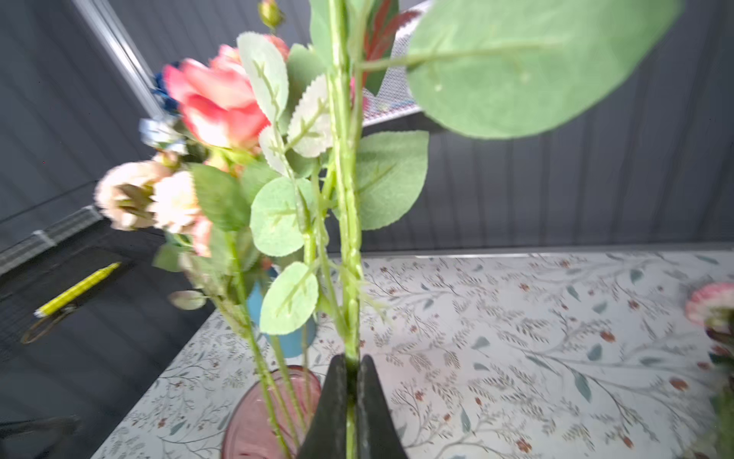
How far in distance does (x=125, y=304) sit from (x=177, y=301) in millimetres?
573

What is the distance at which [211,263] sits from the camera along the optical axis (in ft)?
0.75

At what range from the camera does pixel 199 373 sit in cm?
59.9

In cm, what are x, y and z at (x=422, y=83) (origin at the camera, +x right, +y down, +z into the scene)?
(1.6, -3.1, 6.1)

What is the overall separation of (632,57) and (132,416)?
85.8 cm

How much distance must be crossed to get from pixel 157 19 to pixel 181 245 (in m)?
0.62

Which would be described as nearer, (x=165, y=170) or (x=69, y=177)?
(x=165, y=170)

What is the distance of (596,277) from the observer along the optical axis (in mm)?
454

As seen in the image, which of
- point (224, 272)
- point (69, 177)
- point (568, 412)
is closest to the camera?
point (224, 272)

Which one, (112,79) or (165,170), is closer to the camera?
(165,170)

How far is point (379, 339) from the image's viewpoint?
50.7 centimetres

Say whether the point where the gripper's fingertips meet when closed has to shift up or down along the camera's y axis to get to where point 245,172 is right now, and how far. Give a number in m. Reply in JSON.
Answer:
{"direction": "up", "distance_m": 0.086}

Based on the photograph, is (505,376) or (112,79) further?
(112,79)

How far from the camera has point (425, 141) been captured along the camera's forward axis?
8.0 cm

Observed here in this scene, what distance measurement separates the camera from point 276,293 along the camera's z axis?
9.3 centimetres

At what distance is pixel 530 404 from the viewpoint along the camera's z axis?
1.147 ft

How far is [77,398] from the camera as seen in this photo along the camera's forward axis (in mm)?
553

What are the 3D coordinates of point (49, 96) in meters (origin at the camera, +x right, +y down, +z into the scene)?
(-0.649, -0.255, 0.547)

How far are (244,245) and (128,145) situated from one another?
695mm

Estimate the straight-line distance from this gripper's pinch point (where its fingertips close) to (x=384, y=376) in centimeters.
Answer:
40.9

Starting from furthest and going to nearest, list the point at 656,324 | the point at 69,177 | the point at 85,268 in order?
1. the point at 69,177
2. the point at 85,268
3. the point at 656,324

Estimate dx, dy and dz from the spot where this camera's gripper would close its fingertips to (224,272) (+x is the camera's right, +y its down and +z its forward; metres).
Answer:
(-0.109, -0.011, 0.126)

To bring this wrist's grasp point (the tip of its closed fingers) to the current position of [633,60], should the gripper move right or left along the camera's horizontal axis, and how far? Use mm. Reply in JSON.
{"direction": "right", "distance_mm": 49}

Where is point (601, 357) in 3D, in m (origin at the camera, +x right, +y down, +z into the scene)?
(0.352, 0.177, 0.364)

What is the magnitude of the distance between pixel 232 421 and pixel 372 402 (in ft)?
0.82

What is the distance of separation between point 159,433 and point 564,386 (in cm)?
71.5

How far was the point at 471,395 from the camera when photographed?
382mm
